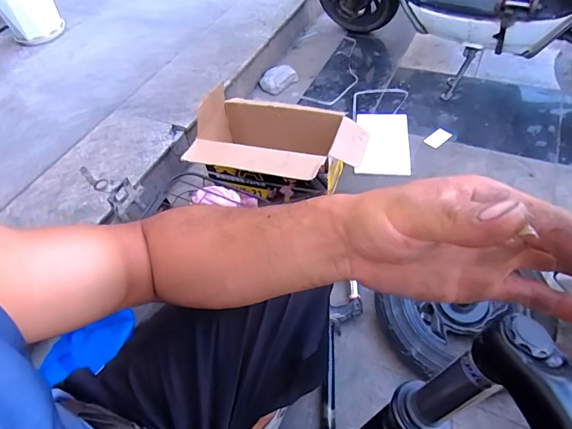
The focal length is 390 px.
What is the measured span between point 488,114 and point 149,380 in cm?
148.3

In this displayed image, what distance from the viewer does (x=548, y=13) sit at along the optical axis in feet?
4.033

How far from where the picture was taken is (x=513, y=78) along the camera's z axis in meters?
1.544

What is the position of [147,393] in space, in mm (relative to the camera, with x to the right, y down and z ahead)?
(-166, 215, 466)

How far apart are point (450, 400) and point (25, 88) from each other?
1.749 m

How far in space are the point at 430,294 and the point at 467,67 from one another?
151.9 cm

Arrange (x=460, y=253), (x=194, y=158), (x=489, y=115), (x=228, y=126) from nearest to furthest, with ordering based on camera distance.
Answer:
1. (x=460, y=253)
2. (x=194, y=158)
3. (x=228, y=126)
4. (x=489, y=115)

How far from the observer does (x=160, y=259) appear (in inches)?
14.37

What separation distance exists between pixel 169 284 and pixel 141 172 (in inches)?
35.14

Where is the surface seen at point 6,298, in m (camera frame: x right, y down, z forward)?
(-0.187, 0.056, 0.257)

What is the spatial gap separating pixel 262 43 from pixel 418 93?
0.659 metres

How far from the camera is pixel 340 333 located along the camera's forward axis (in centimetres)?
93.5

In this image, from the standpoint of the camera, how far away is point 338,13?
1.802 meters

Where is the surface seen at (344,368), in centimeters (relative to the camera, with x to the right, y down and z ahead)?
(13.5, 36.0, 90.8)

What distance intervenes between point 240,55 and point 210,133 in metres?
0.483

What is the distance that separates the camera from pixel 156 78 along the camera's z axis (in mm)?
1475

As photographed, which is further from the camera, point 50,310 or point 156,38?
point 156,38

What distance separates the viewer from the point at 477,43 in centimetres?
143.1

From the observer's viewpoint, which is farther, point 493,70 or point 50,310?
point 493,70

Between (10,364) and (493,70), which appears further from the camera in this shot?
(493,70)

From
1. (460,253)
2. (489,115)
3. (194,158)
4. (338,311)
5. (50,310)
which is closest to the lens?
(460,253)

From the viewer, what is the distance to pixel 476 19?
1.378 m

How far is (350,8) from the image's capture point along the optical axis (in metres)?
1.749
